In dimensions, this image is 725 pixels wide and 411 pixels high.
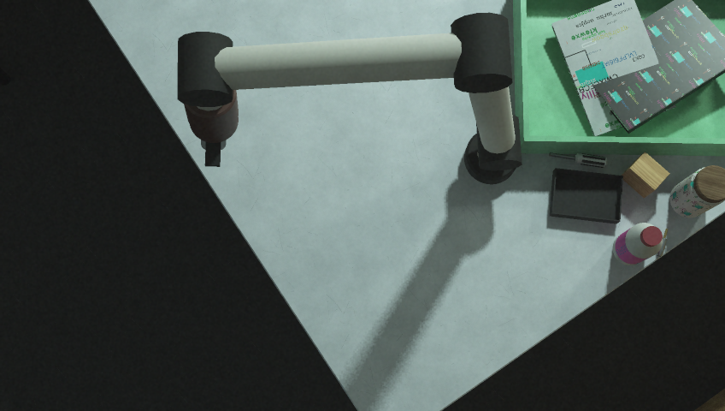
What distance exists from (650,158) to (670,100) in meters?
0.10

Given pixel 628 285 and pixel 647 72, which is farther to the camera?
pixel 628 285

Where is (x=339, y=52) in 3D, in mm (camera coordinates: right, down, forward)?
(-26, -178, 1094)

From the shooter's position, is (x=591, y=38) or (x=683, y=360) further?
(x=683, y=360)

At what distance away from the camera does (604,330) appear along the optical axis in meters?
2.14

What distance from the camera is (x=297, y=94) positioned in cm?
158.9

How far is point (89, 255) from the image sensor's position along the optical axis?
7.128 ft

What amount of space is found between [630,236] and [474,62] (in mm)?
531

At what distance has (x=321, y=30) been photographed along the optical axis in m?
1.61

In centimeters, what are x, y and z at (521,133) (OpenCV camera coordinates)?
(25.8, -11.7, 151.6)

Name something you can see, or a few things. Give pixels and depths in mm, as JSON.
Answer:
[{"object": "screwdriver", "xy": [585, 159], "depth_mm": 1550}, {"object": "bottle", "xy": [638, 244], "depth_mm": 1435}]

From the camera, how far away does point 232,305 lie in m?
2.15

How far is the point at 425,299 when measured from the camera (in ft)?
4.98

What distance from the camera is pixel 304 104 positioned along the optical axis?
158.5 cm

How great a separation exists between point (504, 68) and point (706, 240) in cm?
132.2

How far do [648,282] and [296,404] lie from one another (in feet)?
2.81

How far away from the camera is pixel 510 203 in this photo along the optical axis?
155.2 cm

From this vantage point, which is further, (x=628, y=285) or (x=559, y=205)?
(x=628, y=285)
